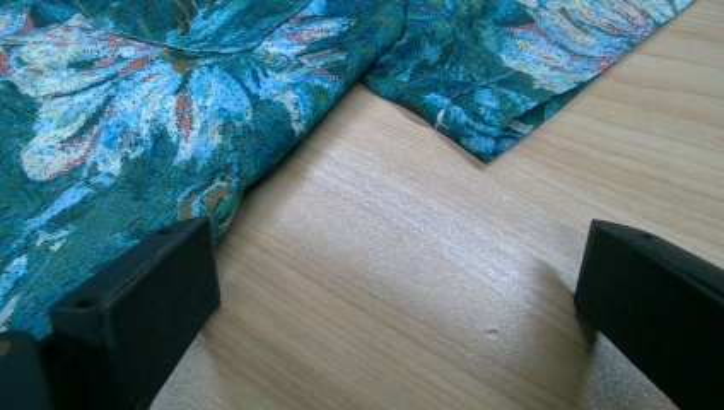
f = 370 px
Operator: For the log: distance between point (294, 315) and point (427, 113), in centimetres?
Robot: 7.4cm
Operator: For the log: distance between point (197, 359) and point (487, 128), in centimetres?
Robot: 10.0cm
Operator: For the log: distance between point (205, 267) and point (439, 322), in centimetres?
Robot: 5.8cm
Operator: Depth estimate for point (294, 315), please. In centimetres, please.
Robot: It's roughly 9.5cm from the lens.
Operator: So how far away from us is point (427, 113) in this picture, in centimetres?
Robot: Looks like 12.0cm.
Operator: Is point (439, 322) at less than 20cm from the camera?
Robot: Yes
